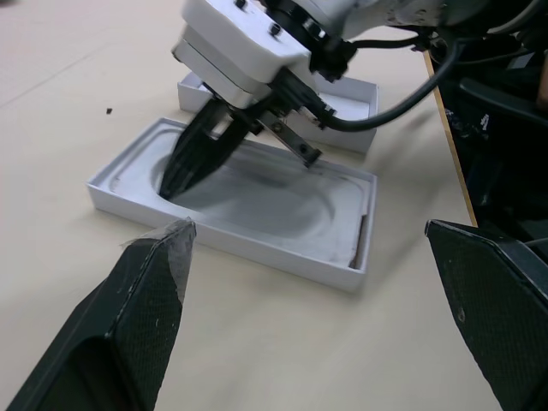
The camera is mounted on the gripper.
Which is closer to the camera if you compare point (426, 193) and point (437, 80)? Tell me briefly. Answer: Closer: point (437, 80)
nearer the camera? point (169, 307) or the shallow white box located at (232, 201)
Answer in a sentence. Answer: Point (169, 307) sits closer.
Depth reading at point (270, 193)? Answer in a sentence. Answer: It's roughly 242 millimetres from the lens.
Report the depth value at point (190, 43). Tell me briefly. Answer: Roughly 165 millimetres from the viewpoint.
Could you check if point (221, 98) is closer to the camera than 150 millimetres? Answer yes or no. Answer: no
